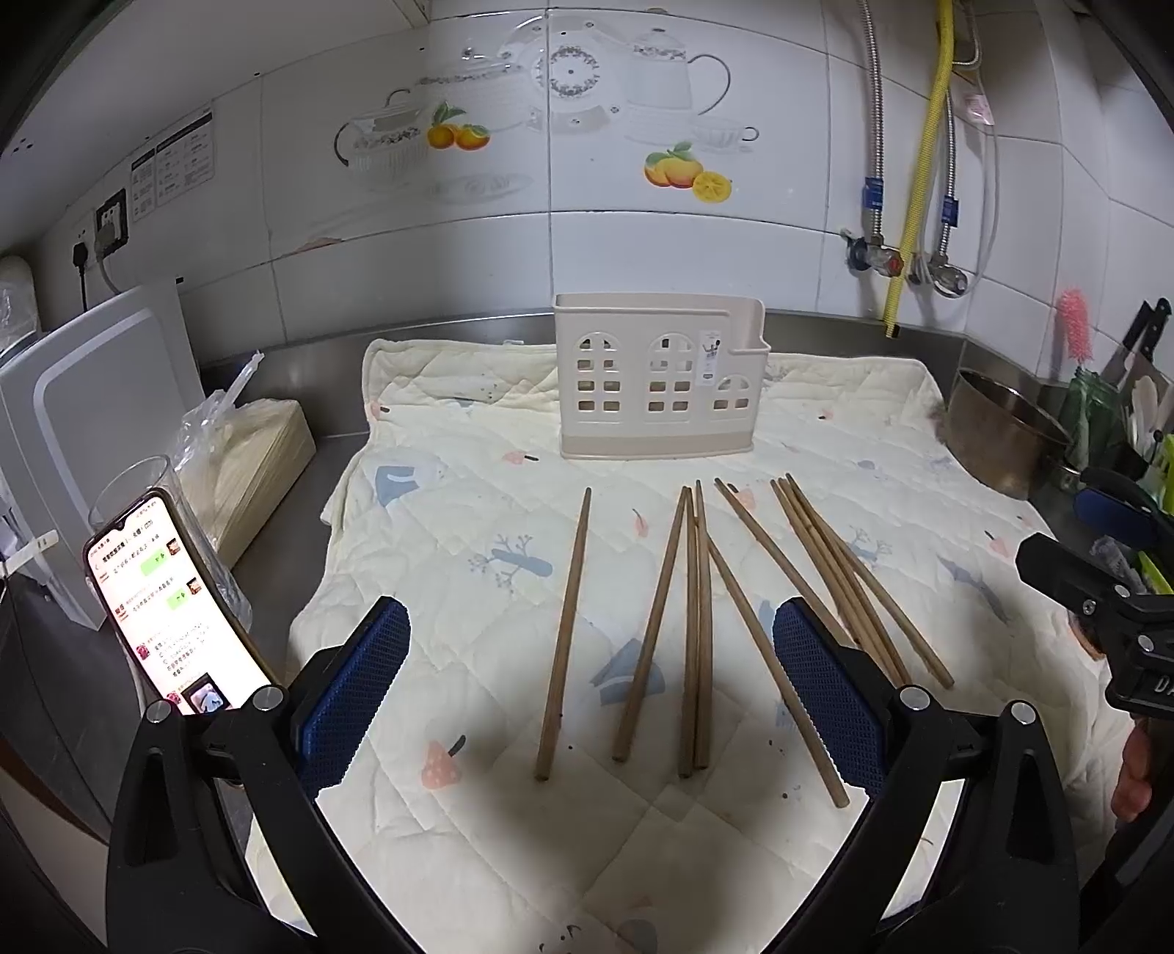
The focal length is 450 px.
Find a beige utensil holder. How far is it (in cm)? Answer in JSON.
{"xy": [657, 375], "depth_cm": 37.8}
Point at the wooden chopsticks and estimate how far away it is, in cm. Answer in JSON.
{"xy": [704, 631], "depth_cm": 25.6}
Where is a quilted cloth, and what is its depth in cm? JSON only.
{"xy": [456, 470], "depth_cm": 40.1}
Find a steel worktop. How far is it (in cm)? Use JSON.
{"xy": [294, 382], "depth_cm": 44.6}
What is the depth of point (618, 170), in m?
0.395
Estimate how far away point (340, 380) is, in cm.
45.5
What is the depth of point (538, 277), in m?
0.454
